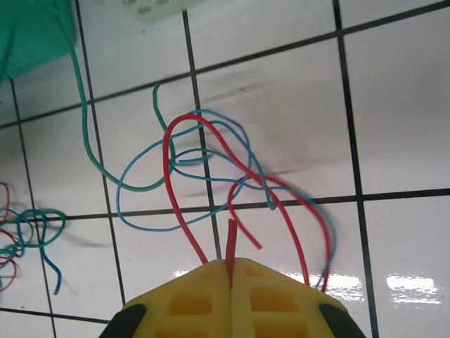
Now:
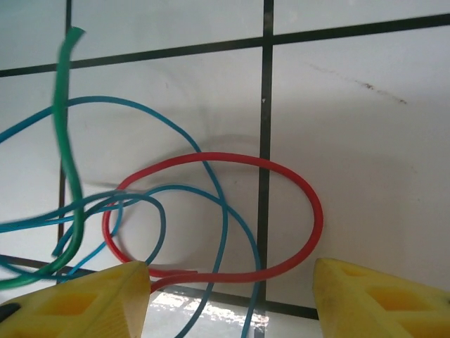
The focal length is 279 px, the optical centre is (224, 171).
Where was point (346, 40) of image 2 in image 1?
[229, 67]
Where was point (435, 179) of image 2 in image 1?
[277, 130]
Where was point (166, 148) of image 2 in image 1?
[153, 138]
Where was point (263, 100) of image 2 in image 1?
[196, 104]
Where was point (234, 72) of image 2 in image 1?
[180, 92]
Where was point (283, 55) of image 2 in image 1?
[201, 79]
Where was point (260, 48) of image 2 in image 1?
[190, 77]
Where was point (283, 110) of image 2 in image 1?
[206, 108]
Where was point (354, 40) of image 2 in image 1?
[232, 67]
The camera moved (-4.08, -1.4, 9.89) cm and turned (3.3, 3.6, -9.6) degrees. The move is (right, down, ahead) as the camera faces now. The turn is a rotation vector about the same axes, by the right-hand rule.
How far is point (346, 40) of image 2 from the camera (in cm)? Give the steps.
In image 1: (229, 67)
Lens distortion: small
Corrected for the turn = (229, 67) rotated by (-3.3, -3.6, 9.6) degrees = (227, 86)
Parallax in x = 227 − 346 = -119 px
Pixels from centre = 227 − 224 = 3 px
Depth = (focal length × move right − pixels from centre × move ahead) ÷ parallax = (279 × (-4.08) − 3 × 9.89) ÷ (-119) = (-1138.32 − 29.67) ÷ (-119) = -1167.99 ÷ (-119) = 9.8 cm
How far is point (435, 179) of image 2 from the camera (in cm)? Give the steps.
In image 1: (277, 130)
Lens distortion: small
Corrected for the turn = (277, 130) rotated by (-3.3, -3.6, 9.6) degrees = (263, 154)
Parallax in x = 263 − 435 = -172 px
Pixels from centre = 263 − 224 = 39 px
Depth = (focal length × move right − pixels from centre × move ahead) ÷ parallax = (279 × (-4.08) − 39 × 9.89) ÷ (-172) = (-1138.32 − 385.71) ÷ (-172) = -1524.03 ÷ (-172) = 8.9 cm
